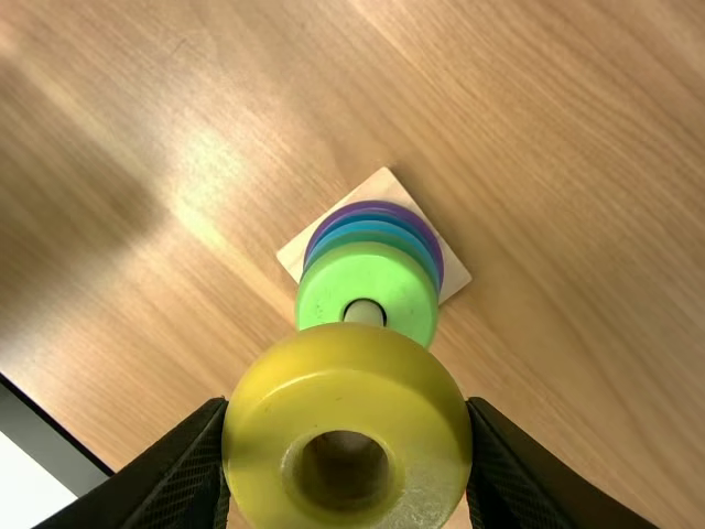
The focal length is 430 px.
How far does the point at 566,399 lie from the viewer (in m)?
0.281

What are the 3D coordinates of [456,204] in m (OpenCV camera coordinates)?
(0.068, -0.038, 0.263)

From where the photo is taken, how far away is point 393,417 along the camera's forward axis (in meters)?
0.076

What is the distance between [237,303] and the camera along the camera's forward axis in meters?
0.282

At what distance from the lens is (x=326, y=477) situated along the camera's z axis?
0.298 ft

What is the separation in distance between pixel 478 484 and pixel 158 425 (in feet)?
0.914

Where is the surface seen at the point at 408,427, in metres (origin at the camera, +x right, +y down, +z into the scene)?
(0.011, 0.029, 0.076)

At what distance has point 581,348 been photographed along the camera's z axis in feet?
0.901

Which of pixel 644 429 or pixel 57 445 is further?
pixel 57 445

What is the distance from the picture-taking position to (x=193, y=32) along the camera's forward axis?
0.253 metres

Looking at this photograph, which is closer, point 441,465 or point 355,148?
point 441,465

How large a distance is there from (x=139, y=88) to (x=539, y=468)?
0.944ft

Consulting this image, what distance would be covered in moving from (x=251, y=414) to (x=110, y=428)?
0.285 m

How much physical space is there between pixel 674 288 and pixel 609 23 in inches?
6.43

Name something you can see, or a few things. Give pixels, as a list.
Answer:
- peg [366, 314]
- yellow ring [340, 380]

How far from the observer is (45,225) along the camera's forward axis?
0.279 m

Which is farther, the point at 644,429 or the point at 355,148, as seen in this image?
the point at 644,429

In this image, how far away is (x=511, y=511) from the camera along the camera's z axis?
72 millimetres
